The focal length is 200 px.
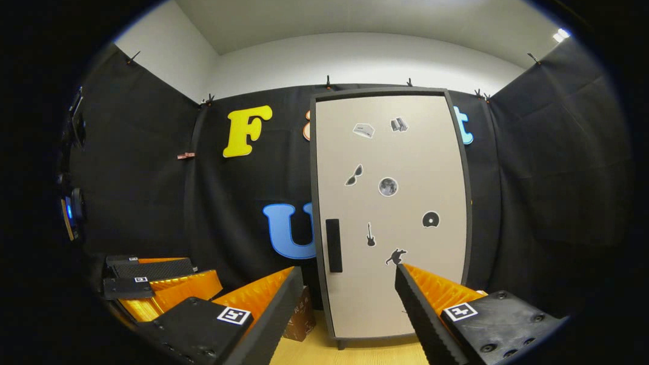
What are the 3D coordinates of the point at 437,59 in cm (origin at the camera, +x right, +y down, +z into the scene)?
(88.5, -114.9, 107.8)

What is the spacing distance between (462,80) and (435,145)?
123.1cm

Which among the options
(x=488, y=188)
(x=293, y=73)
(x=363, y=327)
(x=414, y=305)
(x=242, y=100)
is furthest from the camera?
(x=293, y=73)

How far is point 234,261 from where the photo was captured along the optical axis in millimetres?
877

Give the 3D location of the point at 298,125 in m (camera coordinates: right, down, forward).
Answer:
(-0.137, -0.329, 0.944)

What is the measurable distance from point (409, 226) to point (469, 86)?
1.388 metres

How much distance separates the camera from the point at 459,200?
0.372 m

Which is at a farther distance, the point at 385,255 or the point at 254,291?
the point at 385,255

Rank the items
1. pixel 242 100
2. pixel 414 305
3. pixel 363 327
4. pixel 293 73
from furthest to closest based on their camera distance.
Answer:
pixel 293 73
pixel 242 100
pixel 363 327
pixel 414 305

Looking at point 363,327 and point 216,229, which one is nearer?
point 363,327

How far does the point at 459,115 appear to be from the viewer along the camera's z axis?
34.28 inches

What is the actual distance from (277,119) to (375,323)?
107.0 centimetres

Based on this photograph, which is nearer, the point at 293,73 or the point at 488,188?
the point at 488,188

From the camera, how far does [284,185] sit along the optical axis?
911 mm

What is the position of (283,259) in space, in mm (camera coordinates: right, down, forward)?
(-207, 425, 873)

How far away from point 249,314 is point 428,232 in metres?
0.418

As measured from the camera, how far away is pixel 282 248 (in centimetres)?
87.9

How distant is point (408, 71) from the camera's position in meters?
1.046

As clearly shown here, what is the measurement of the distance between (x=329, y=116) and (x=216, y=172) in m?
0.773

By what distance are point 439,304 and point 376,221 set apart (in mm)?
348

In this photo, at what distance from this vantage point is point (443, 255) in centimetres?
36.4

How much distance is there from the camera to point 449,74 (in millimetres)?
1010

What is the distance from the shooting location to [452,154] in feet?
1.280
